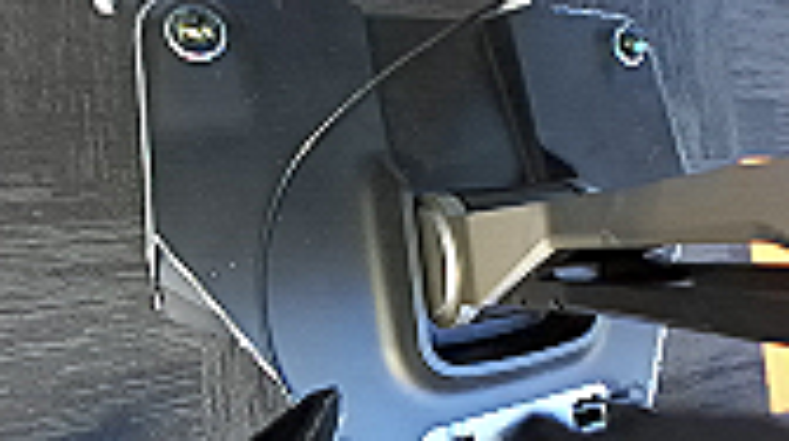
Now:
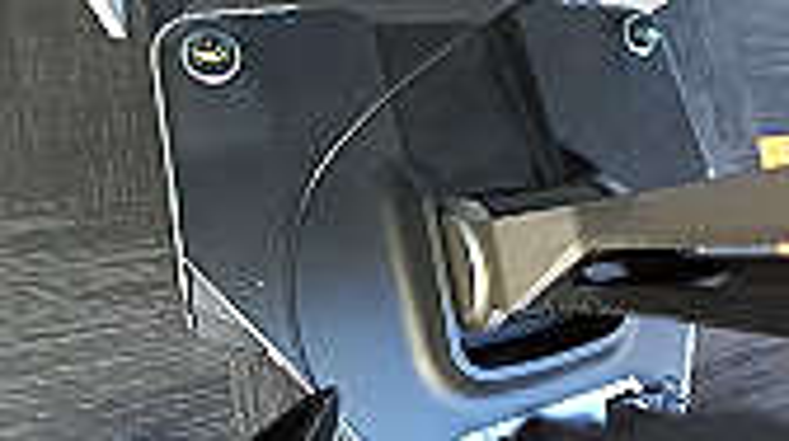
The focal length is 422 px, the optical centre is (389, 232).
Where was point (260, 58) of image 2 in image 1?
[247, 39]
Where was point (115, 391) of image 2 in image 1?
[79, 371]
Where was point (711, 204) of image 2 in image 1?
[674, 203]
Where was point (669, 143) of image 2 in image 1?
[650, 154]
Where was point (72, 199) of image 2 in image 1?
[48, 173]
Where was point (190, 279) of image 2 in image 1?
[158, 256]
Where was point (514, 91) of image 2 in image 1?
[502, 92]
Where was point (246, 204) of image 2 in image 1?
[222, 185]
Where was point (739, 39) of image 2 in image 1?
[729, 61]
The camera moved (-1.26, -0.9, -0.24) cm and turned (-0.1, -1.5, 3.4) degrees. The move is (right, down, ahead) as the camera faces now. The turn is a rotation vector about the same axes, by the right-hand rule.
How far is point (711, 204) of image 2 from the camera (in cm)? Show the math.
In image 1: (674, 203)
Lens distortion: small
Without the rotation = (674, 203) rotated by (0.1, 1.5, -3.4) degrees = (688, 184)
Disparity in x = 688 - 711 = -23 px
Pixels from centre = 688 - 389 = 299 px
Depth = (focal length × move right - pixels from centre × move ahead) / disparity = (422 × (-1.26) - 299 × (-0.24)) / (-23) = (-531.72 - (-71.76)) / (-23) = -459.96 / (-23) = 20.0 cm
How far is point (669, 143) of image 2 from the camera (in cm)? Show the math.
In image 1: (650, 154)
Lens distortion: small
Without the rotation = (650, 154) rotated by (0.1, 1.5, -3.4) degrees = (660, 136)
Disparity in x = 660 - 669 = -9 px, too small to triangulate
Estimated depth ≈ 55.0 cm
